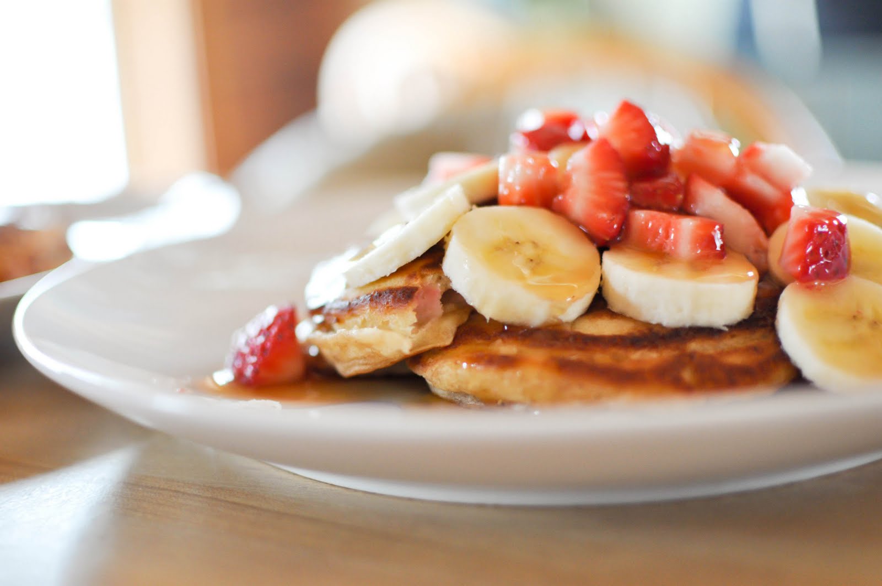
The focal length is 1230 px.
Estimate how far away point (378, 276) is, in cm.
27.0
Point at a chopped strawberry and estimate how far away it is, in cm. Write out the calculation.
Position in the image: (674, 235)
Edges: (624, 227), (724, 245)
Size in pixels = sqrt((724 - 624)^2 + (245 - 227)^2) = 102 px
Actual size: about 2.1 cm
Depth = focal length * actual size / size in pixels = 1230 * 2.1 / 102 = 25.3 cm
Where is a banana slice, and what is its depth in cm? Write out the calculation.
Position in the image: (521, 265)
Edges: (447, 245), (599, 283)
Size in pixels = sqrt((599 - 447)^2 + (283 - 245)^2) = 157 px
Actual size: about 3.3 cm
Depth = focal length * actual size / size in pixels = 1230 * 3.3 / 157 = 25.9 cm
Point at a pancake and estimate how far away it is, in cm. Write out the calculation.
Position in the image: (606, 360)
Edges: (413, 368), (783, 352)
Size in pixels = sqrt((783 - 413)^2 + (368 - 352)^2) = 370 px
Actual size: about 7.6 cm
Depth = focal length * actual size / size in pixels = 1230 * 7.6 / 370 = 25.3 cm
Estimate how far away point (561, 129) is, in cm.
30.4
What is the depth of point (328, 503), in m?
0.225
